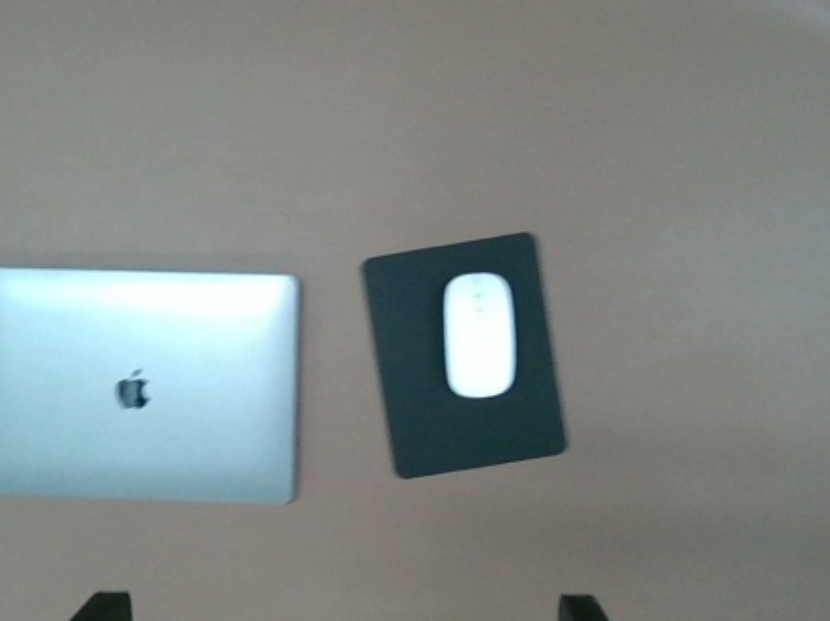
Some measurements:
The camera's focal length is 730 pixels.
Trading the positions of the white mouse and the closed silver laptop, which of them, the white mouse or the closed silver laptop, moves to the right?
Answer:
the closed silver laptop
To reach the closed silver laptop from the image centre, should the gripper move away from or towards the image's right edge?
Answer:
away from
